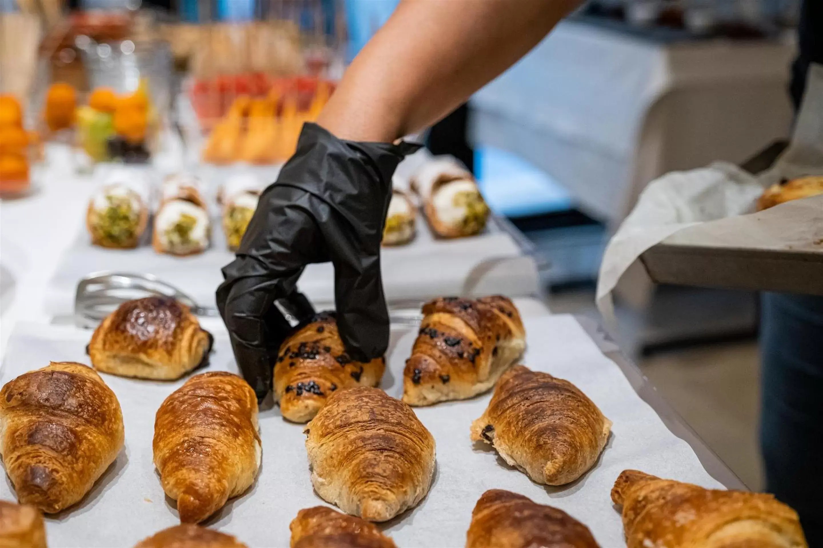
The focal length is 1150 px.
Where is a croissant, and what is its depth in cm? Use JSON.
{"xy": [207, 443], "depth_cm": 67.3}
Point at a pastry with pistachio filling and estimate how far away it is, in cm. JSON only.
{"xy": [450, 199], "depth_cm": 102.2}
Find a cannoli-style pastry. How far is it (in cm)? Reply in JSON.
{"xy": [182, 218], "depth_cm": 96.9}
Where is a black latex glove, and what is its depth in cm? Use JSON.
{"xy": [309, 234], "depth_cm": 76.9}
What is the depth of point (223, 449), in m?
0.672
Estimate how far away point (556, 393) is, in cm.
72.0
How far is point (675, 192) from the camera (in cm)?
86.0
